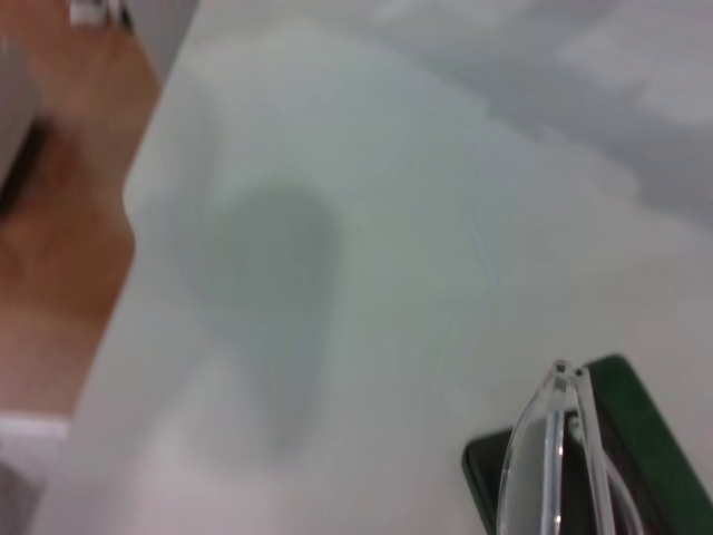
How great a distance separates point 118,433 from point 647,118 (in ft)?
1.203

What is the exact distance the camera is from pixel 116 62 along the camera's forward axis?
59.30 inches

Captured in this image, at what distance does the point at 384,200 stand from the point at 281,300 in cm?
9.0

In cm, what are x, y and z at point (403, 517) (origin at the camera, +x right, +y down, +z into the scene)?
(1.8, 11.4, 31.3)

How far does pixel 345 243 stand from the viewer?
39.3 centimetres

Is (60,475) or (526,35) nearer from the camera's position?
(60,475)

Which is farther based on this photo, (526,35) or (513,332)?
(526,35)

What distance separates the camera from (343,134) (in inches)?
17.24

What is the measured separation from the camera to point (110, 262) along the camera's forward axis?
3.986ft

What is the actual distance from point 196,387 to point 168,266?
0.077 m

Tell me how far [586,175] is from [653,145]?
5.1 centimetres

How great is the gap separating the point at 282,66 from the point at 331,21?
5.9 cm

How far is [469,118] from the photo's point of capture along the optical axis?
1.452 feet

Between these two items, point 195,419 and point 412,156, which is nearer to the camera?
point 195,419

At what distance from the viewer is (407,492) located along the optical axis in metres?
0.319

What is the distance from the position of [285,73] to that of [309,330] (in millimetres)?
203

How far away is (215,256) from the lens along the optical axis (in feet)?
1.280

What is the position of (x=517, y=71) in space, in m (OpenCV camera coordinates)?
(0.106, -0.137, 0.470)

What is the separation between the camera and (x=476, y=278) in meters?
0.376

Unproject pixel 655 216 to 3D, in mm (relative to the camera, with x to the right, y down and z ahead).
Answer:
(168, -30, 393)

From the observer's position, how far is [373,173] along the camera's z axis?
0.420 metres
